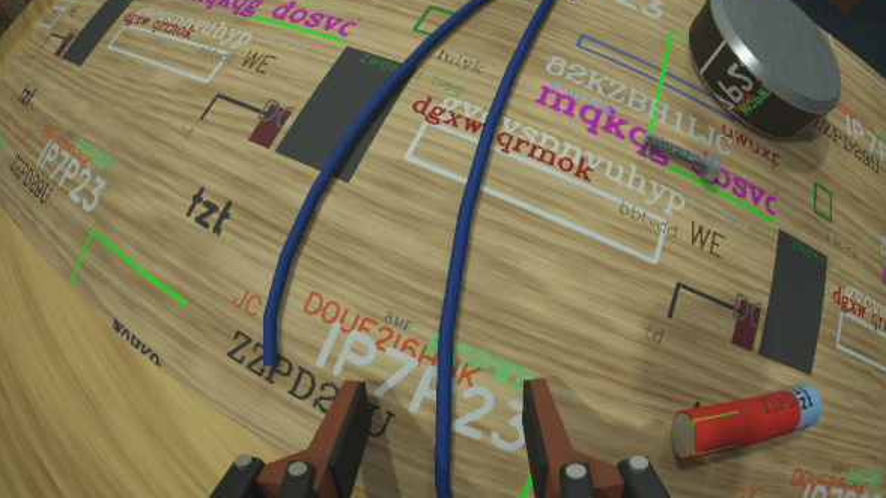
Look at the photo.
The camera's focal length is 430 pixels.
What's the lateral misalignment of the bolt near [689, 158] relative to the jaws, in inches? 4 in to the right, roughly.
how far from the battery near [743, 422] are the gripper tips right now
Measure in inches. roughly 4 in
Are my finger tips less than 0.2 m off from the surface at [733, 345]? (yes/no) Yes.
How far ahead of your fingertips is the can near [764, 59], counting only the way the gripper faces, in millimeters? Approx. 47 mm.
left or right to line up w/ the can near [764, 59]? Should be right.
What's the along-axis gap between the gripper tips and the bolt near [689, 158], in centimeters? Approximately 5 cm.
